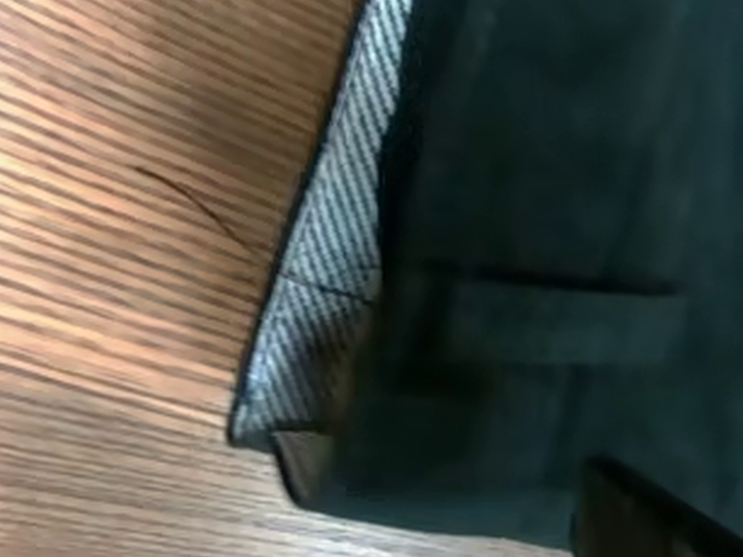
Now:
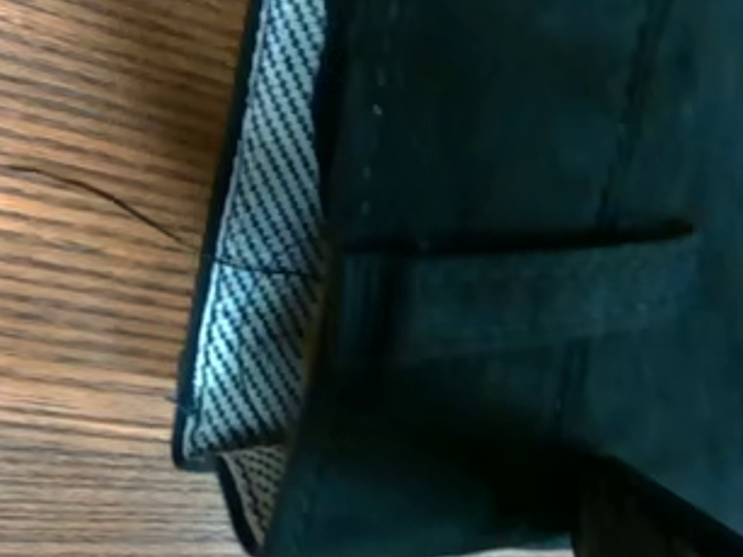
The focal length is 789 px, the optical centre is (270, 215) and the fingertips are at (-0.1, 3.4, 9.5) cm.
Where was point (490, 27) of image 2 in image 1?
[528, 108]
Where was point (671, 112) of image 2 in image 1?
[668, 196]
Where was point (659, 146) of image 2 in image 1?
[656, 221]
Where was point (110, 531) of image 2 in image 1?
[157, 500]
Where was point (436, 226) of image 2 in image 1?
[479, 259]
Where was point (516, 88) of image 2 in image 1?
[545, 160]
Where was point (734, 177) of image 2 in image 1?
[717, 254]
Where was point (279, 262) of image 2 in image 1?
[333, 283]
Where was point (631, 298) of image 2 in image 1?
[625, 338]
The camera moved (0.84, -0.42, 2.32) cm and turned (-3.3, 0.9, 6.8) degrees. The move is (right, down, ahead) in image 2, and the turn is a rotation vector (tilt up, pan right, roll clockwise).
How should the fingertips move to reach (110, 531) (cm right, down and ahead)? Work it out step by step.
In image 1: (157, 500)
Lens distortion: small
Corrected for the turn = (157, 500) rotated by (3.3, -0.9, -6.8) degrees = (178, 462)
Shift in y = 462 − 531 = -69 px
Pixels from centre = 462 − 215 = 247 px
Depth = (focal length × move down − pixels from centre × move ahead) / shift = (789 × (-0.42) − 247 × 2.32) / (-69) = (-331.38 − 573.04) / (-69) = -904.42 / (-69) = 13.1 cm
Right of the camera = (x − centre x) × depth / focal length = (110 − 270) × 13.1 / 789 = -2.7 cm
Down from the camera = (y − centre y) × depth / focal length = (531 − 215) × 13.1 / 789 = 5.2 cm
From the fingertips = (right, down, depth) − fingertips = (-2.7, 5.2, 13.1) − (-0.1, 3.4, 9.5) = (-2.6, 1.8, 3.6) cm
If I closed now, would that point be between the fingertips? no
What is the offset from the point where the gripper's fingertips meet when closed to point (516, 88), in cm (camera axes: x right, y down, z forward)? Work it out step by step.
In image 1: (545, 160)
Lens distortion: small
Corrected for the turn = (545, 160) rotated by (3.3, -0.9, -6.8) degrees = (522, 83)
Shift in x = 522 − 516 = 6 px, too small to triangulate
Depth ≈ 11.1 cm
Right of the camera = (x − centre x) × depth / focal length = (516 − 270) × 11.1 / 789 = 3.5 cm
Down from the camera = (y − centre y) × depth / focal length = (88 − 215) × 11.1 / 789 = -1.8 cm
From the fingertips = (right, down, depth) − fingertips = (3.5, -1.8, 11.1) − (-0.1, 3.4, 9.5) = (3.6, -5.2, 1.6) cm
If I closed now, would that point be between the fingertips? no
